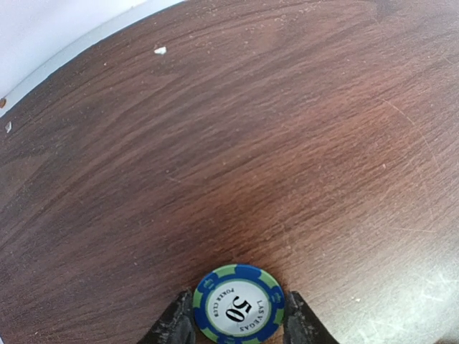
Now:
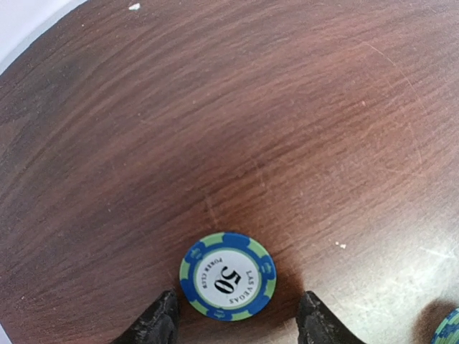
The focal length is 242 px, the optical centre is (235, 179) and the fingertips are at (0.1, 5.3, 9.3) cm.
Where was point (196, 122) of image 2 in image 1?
[225, 184]
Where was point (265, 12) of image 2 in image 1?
[294, 68]
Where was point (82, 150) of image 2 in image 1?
[107, 201]
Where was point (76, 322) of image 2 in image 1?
out of view
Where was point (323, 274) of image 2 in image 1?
[339, 325]
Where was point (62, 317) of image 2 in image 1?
out of view
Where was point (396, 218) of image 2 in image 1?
[407, 272]
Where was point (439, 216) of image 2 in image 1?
[446, 266]
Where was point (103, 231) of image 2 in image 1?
[128, 283]
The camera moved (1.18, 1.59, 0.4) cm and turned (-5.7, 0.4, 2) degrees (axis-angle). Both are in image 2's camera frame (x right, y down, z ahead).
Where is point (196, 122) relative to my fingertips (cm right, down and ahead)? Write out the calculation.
Same point in image 1: (225, 184)
Lens distortion: small
Without the rotation = (225, 184) rotated by (5.7, -0.4, -2) degrees = (223, 160)
Shift in y = 160 - 122 = 38 px
Pixels from centre = 160 - 179 = -19 px
Depth = (focal length × move down - pixels from centre × move ahead) / shift = (242 × 1.59 - (-19) × 0.4) / 38 = (384.78 - (-7.6)) / 38 = 392.38 / 38 = 10.3 cm
Right of the camera = (x - centre x) × depth / focal length = (196 - 235) × 10.3 / 242 = -1.7 cm
Down from the camera = (y - centre y) × depth / focal length = (122 - 179) × 10.3 / 242 = -2.4 cm
Offset = (right, down, depth) - fingertips = (-1.7, -2.4, 10.3) - (0.1, 5.3, 9.3) = (-1.8, -7.7, 1.0) cm
Would closing now pinch that exact spot? no
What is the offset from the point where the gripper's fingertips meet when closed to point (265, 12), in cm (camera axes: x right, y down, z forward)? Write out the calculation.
Same point in image 1: (294, 68)
Lens distortion: significant, but it mostly cancels in the depth
Without the rotation = (294, 68) rotated by (5.7, -0.4, -2) degrees = (291, 35)
Shift in x = 291 - 265 = 26 px
Pixels from centre = 291 - 235 = 56 px
Depth = (focal length × move right - pixels from centre × move ahead) / shift = (242 × 1.18 - 56 × 0.4) / 26 = (285.56 - 22.4) / 26 = 263.16 / 26 = 10.1 cm
Right of the camera ≈ 1.5 cm
Down from the camera ≈ -8.3 cm
Offset = (right, down, depth) - fingertips = (1.5, -8.3, 10.1) - (0.1, 5.3, 9.3) = (1.4, -13.6, 0.8) cm
Would closing now pinch that exact spot? no
